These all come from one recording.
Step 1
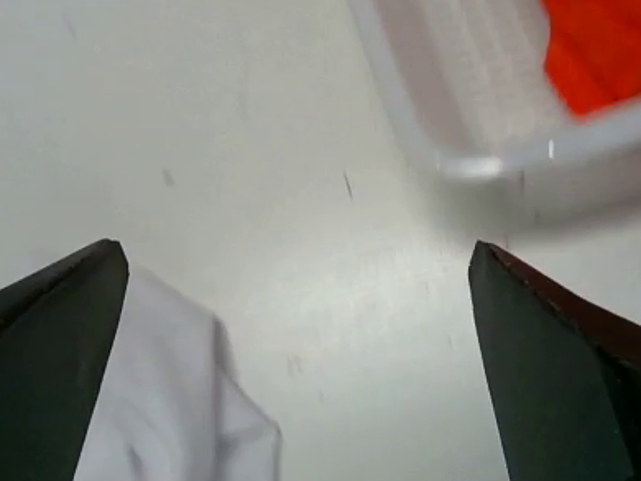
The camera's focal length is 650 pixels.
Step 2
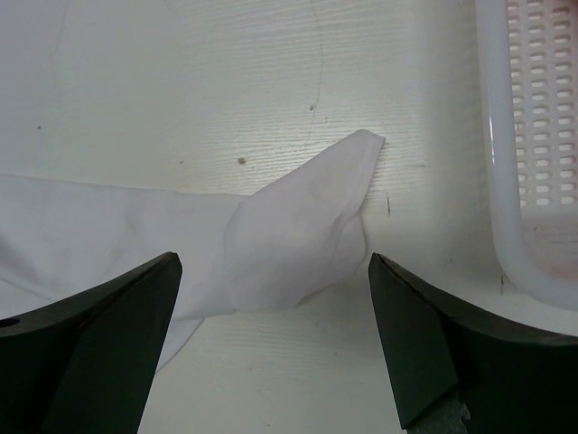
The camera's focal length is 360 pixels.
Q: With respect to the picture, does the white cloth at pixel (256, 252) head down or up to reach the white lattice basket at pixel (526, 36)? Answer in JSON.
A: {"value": "up"}
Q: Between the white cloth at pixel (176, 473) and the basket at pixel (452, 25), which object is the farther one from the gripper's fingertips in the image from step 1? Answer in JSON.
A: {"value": "basket"}
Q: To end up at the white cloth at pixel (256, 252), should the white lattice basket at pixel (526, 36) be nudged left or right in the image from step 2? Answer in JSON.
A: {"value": "left"}
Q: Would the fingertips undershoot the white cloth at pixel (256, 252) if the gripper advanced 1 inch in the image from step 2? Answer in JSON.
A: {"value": true}
